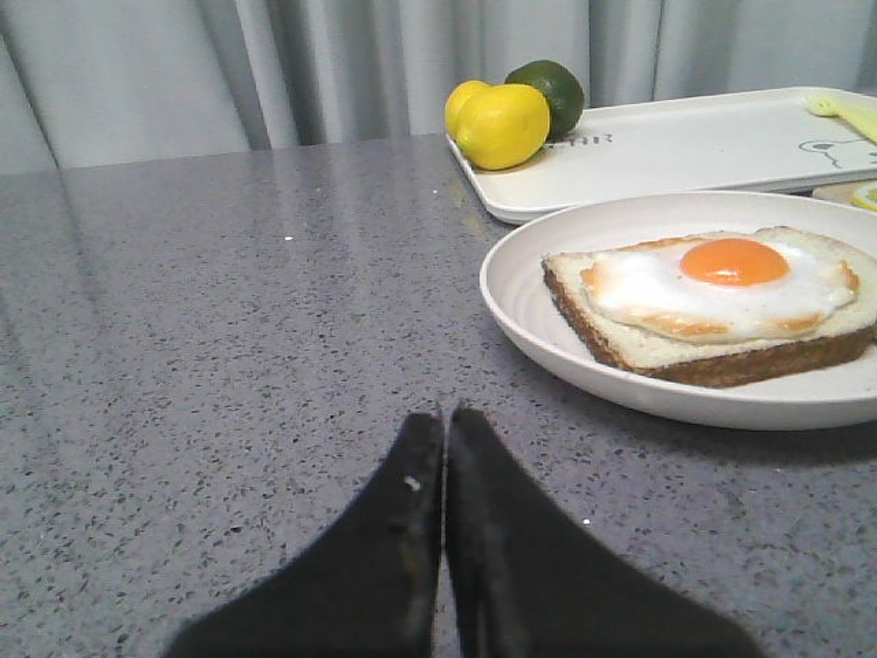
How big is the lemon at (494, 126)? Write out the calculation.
Actual span ≈ 7.2 cm
Edges: (456, 126), (548, 126)
Span in the image = 548 − 456 = 92 px
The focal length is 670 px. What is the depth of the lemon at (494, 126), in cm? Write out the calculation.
Depth = focal length × actual span / span in the image = 670 × 7.2 / 92 = 52.4 cm
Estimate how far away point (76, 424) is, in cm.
26.7
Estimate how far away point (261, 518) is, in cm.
21.1
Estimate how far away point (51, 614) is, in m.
0.18
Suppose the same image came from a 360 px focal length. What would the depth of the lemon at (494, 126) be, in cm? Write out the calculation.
Depth = focal length × actual span / span in the image = 360 × 7.2 / 92 = 28.2 cm
